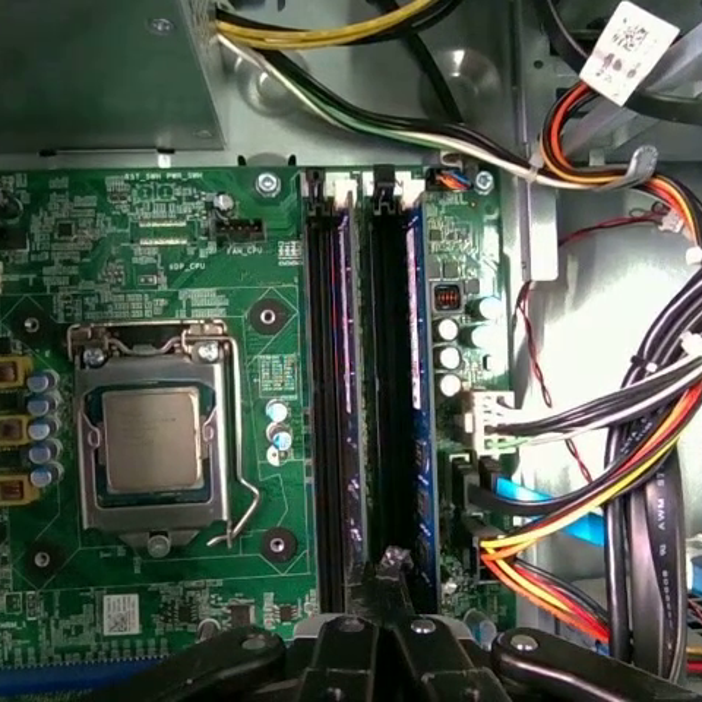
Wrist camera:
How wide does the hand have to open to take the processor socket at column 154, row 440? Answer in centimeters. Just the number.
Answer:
3.0
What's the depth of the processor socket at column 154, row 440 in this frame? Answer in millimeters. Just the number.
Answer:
182
